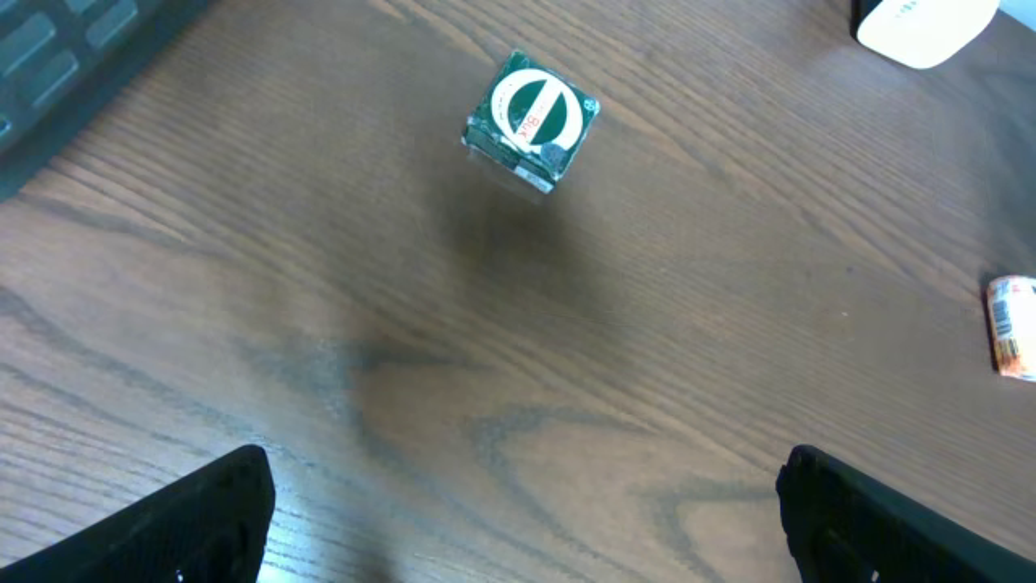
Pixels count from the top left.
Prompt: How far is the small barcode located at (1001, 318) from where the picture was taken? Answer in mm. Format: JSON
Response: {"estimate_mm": 408}

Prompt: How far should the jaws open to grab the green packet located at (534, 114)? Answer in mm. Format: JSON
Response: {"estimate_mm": 62}

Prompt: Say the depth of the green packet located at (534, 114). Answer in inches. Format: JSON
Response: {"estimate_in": 12.1}

